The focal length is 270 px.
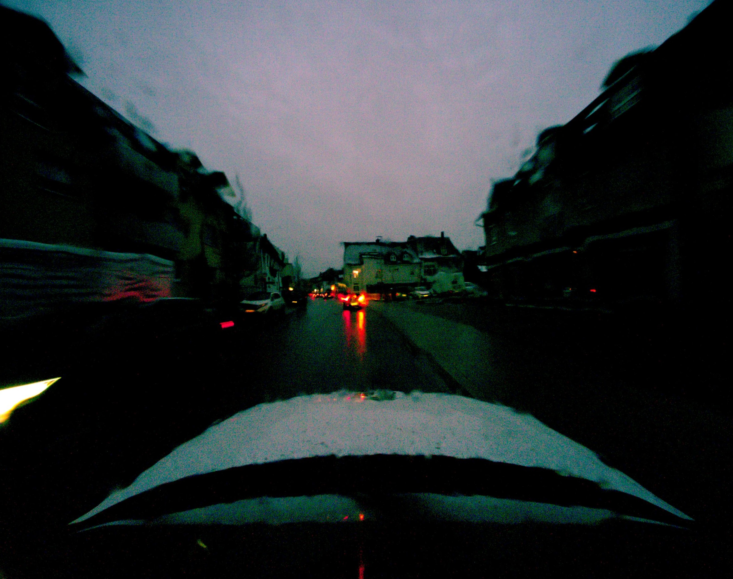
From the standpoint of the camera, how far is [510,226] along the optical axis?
19015mm

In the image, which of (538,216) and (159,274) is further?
(538,216)

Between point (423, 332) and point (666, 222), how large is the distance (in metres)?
8.78

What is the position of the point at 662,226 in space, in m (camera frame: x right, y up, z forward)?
(9.75, 2.02, 9.20)

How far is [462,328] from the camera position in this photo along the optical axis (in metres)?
9.58

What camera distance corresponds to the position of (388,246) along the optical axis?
60302 millimetres

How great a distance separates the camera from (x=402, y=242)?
61.7 m

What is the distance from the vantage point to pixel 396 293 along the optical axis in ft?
111

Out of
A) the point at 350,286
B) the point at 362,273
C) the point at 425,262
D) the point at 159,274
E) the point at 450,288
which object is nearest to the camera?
the point at 159,274

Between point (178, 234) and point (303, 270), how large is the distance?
2373 cm

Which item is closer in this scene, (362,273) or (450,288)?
(450,288)

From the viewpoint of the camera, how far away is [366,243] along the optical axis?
60765mm

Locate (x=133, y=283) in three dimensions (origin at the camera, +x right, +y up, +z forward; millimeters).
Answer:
(-5667, 94, 6536)

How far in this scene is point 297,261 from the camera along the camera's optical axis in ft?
129

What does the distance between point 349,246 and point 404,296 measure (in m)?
28.7

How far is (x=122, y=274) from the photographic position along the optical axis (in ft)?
20.6

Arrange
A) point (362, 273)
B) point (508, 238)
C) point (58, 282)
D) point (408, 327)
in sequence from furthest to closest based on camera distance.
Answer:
point (362, 273) → point (508, 238) → point (408, 327) → point (58, 282)

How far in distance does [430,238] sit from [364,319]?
4672cm

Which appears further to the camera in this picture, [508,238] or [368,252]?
[368,252]

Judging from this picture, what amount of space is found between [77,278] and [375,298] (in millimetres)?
34933

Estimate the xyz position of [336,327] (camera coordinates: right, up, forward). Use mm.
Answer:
(-1488, -1640, 11610)

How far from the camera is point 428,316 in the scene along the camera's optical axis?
13.9 metres

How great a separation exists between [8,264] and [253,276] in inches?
1042
